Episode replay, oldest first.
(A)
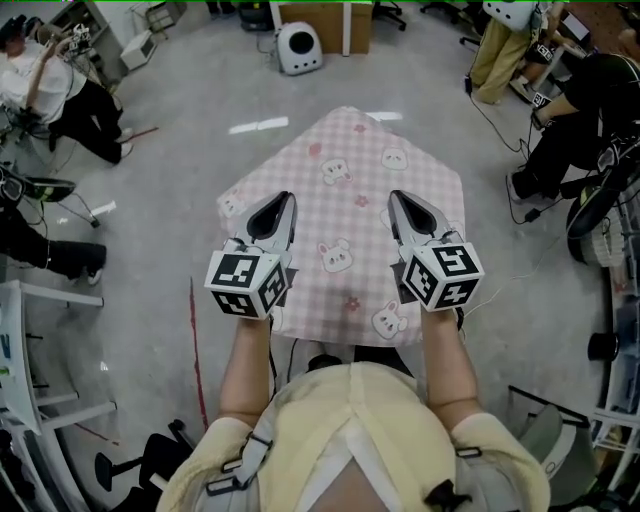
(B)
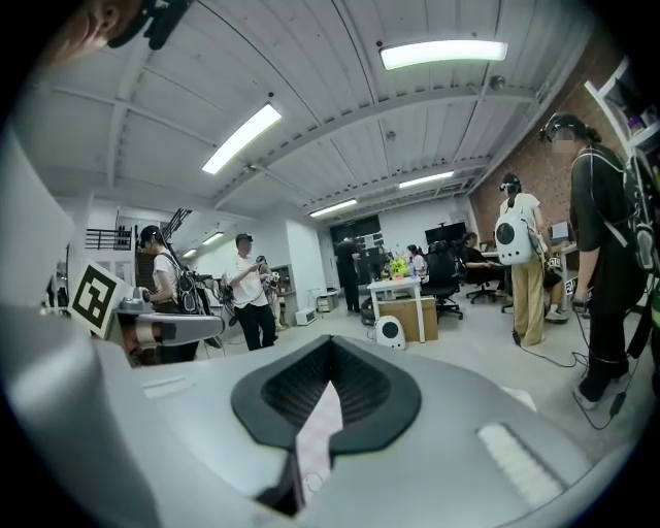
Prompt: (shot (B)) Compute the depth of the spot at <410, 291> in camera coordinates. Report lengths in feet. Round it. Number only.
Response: 9

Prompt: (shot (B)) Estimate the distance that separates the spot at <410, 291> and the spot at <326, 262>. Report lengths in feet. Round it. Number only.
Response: 10

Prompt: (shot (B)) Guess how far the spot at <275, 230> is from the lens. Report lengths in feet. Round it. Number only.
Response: 11

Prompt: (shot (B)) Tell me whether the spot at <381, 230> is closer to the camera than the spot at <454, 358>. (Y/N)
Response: N

